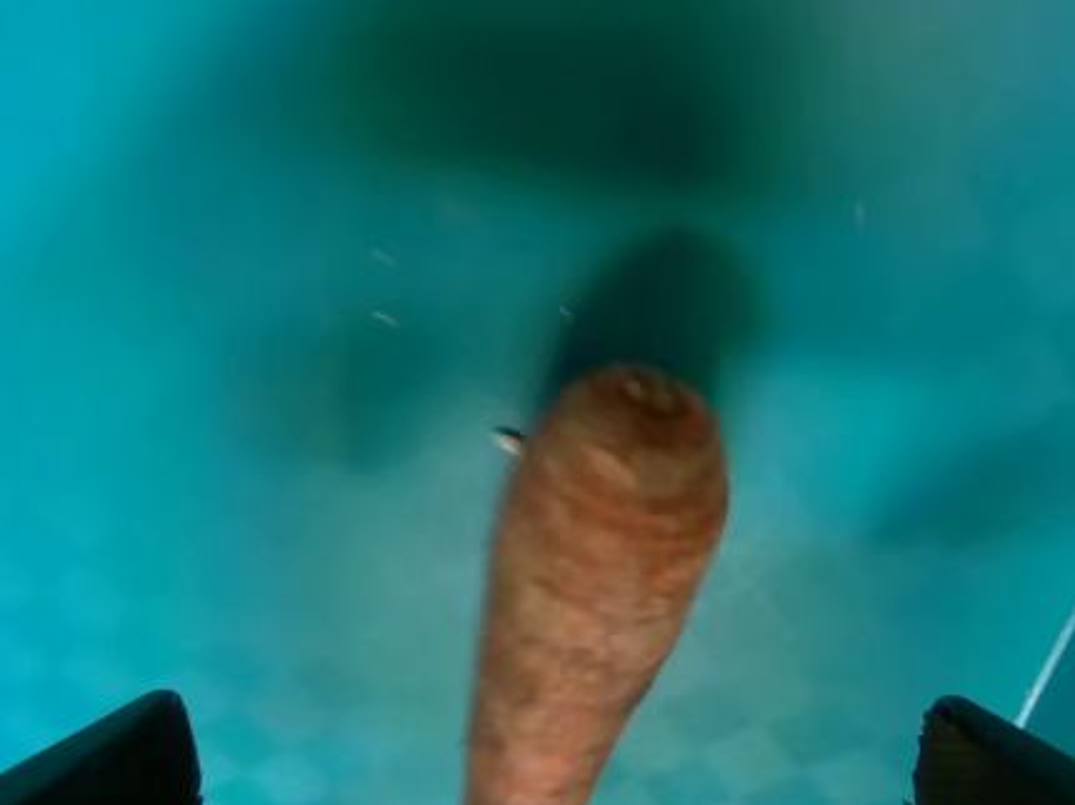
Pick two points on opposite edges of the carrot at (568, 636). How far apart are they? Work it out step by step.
Real span ≈ 2.3 cm
Endpoints: (486, 603), (655, 673)
Span in the image = √((655 − 486)² + (673 − 603)²) = 183 px
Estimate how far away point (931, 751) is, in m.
0.092
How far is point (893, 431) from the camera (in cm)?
10.6
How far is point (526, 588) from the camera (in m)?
0.094
